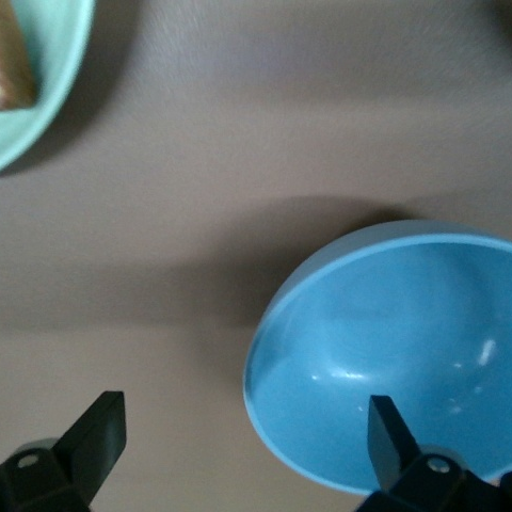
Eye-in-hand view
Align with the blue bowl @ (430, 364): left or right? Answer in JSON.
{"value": "right"}
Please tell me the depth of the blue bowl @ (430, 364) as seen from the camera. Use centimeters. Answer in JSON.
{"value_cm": 21.2}
